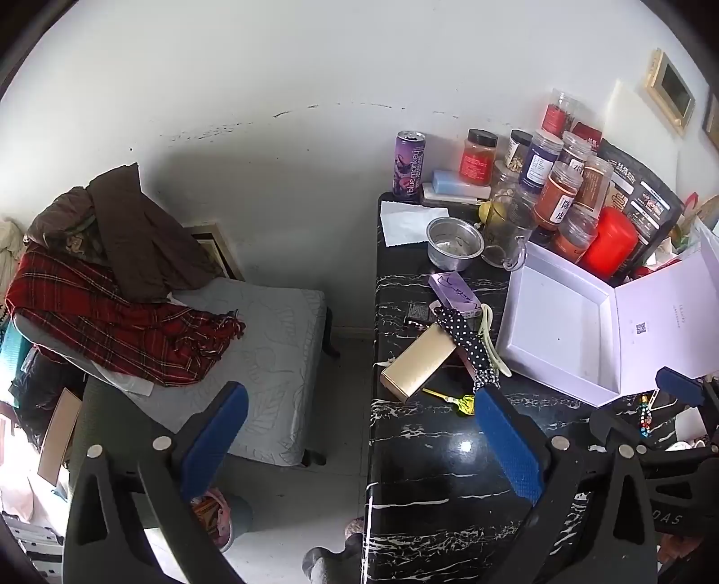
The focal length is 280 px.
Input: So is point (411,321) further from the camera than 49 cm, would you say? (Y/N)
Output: N
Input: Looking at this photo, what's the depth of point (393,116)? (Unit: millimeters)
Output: about 435 mm
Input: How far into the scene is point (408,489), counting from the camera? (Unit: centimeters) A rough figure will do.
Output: about 27 cm
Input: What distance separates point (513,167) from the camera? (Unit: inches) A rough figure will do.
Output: about 17 in
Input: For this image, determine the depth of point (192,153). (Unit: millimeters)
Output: about 492 mm
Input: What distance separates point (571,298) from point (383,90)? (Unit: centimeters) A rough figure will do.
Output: about 52 cm
